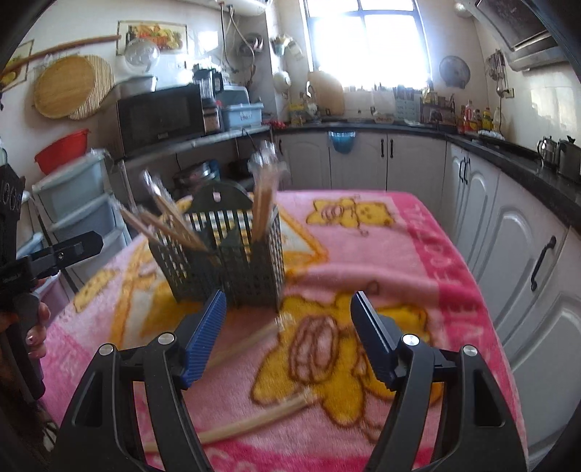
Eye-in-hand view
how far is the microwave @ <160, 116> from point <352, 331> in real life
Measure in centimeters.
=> 100.8
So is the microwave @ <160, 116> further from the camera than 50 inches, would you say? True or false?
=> false
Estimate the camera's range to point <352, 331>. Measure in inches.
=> 9.6
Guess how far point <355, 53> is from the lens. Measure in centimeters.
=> 146.5
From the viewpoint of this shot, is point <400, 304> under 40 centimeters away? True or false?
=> true
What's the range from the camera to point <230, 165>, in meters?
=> 1.567
